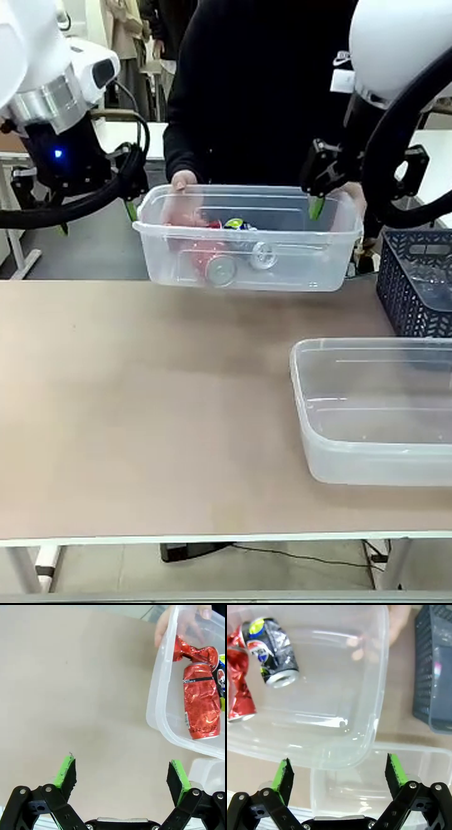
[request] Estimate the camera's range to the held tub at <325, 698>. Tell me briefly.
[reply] The estimated depth of the held tub at <325, 698> from the camera is 16.2 in.
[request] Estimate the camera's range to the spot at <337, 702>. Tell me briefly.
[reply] The estimated depth of the spot at <337, 702> from the camera is 16.2 in.
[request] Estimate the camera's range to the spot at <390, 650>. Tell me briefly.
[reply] The estimated depth of the spot at <390, 650> from the camera is 15.6 in.
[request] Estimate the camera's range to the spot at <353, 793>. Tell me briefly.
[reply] The estimated depth of the spot at <353, 793> from the camera is 17.4 in.
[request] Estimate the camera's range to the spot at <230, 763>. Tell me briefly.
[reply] The estimated depth of the spot at <230, 763> from the camera is 18.4 in.
